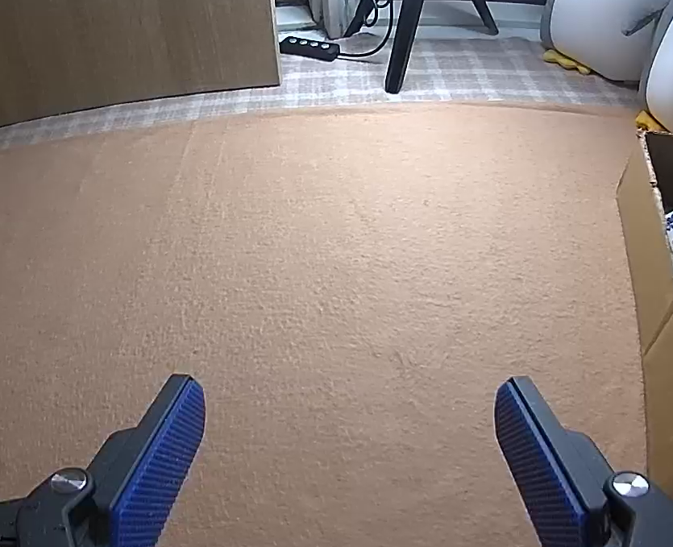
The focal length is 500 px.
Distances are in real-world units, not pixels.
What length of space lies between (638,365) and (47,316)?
0.405 metres

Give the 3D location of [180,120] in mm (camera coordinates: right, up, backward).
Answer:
(-152, 148, -456)

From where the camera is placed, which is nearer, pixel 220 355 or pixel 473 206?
pixel 220 355

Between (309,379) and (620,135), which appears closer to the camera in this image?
(309,379)

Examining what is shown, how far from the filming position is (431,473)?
9.64 inches

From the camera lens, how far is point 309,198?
37.7 cm

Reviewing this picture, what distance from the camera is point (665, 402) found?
22.2 cm

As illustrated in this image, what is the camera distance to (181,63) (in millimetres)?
454

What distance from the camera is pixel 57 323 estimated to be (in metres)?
0.321

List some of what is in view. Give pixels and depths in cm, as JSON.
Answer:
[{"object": "tan blanket", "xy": [305, 275], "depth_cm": 33.4}, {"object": "cardboard box", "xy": [658, 338], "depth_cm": 24.7}, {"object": "black tripod", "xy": [417, 9], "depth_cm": 42.5}]

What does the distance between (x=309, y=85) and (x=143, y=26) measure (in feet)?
0.590

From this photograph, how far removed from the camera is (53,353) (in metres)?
0.305

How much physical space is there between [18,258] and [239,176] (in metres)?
0.206

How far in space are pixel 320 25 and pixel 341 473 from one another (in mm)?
486

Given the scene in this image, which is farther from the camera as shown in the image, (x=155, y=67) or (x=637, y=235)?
(x=155, y=67)

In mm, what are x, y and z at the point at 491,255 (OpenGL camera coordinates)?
(105, 12, -330)

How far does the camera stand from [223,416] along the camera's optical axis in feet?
0.898

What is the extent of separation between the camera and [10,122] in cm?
47.6
